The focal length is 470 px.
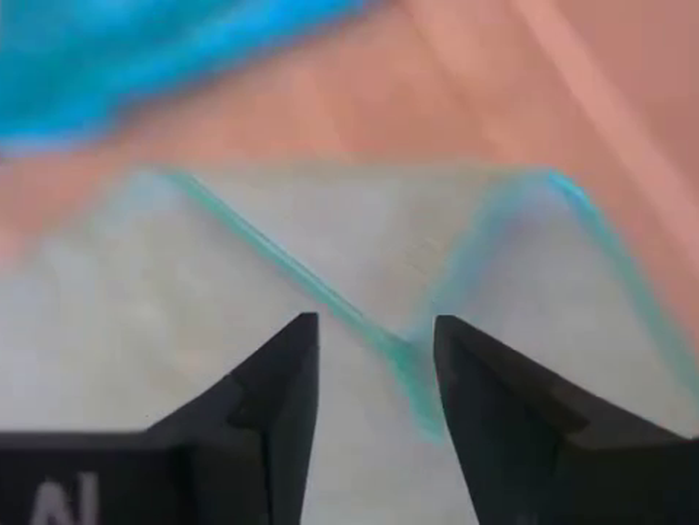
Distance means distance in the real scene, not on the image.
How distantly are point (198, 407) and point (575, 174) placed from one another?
0.150m

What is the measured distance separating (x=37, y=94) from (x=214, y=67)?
0.356 ft

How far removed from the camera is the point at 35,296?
23.4 centimetres

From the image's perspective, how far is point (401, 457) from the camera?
16.4 centimetres

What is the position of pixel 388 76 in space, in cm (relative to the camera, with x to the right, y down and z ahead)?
(1.6, -7.7, 19.6)

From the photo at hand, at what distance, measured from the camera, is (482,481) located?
8.2 centimetres

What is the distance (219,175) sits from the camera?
0.698ft

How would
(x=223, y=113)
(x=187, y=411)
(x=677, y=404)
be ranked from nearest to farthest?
(x=187, y=411)
(x=677, y=404)
(x=223, y=113)

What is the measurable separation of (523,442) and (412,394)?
3.94 inches

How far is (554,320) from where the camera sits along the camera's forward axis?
158 mm

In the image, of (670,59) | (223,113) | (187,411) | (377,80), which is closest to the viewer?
(187,411)

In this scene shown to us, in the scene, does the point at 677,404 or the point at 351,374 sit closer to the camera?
the point at 677,404

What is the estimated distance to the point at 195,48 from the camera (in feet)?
0.709

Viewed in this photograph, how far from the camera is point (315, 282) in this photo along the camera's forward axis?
0.187 m

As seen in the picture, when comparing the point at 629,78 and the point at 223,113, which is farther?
the point at 223,113

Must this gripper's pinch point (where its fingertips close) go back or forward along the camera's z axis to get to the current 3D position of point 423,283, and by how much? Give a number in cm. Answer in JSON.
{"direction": "forward", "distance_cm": 6.4}

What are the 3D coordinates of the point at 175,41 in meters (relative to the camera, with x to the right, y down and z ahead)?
(-0.082, -0.104, 0.220)

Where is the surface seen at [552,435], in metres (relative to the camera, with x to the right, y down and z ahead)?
(0.026, 0.022, 0.061)

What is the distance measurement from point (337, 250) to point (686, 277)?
117 mm

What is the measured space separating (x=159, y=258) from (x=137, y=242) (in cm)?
1.6

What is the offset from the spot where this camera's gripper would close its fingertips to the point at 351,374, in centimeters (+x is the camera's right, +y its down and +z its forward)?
(-0.7, 2.3, 6.6)

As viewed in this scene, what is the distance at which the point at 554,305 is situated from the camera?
15.9 centimetres

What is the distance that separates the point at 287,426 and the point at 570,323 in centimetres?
11.6

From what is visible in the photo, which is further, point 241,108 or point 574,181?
point 241,108

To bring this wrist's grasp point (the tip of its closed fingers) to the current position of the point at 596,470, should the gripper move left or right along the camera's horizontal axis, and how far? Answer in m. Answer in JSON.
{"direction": "right", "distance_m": 0.020}

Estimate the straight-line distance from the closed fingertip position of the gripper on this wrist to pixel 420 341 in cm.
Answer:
6.3

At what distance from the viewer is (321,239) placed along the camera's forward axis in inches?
7.49
